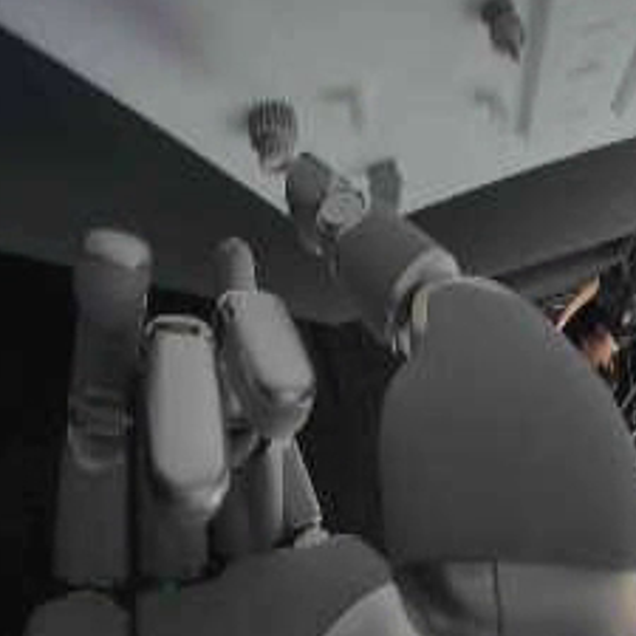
Is it the spot at (227,122) or the spot at (473,137) that's closer to the camera? Tell me briefly. -> The spot at (227,122), by the look of it.
checking depth order, the spot at (306,26) or the spot at (436,97) nearer the camera? Tell me briefly. -> I'd say the spot at (306,26).
What's nearer the camera in this picture, the spot at (227,156) or the spot at (606,7)? Tell me briefly. -> The spot at (606,7), it seems.
Where along the depth axis is the spot at (397,66), counting from the camera? Roughly is fine. Tell me briefly. -> Maybe 145 mm.
How far are the spot at (606,7) and the spot at (227,122) from each other? Roughly is fine. Tell me briefly. -> I'd say 166 mm.
Distance, the spot at (473,137) to the spot at (397,66)? Roughly is fine. Tell me briefly. -> It's about 85 mm.
Please give distance of the spot at (306,26) from the spot at (227,156). Roughly is fine. Tell me briefly. -> Around 78 mm.
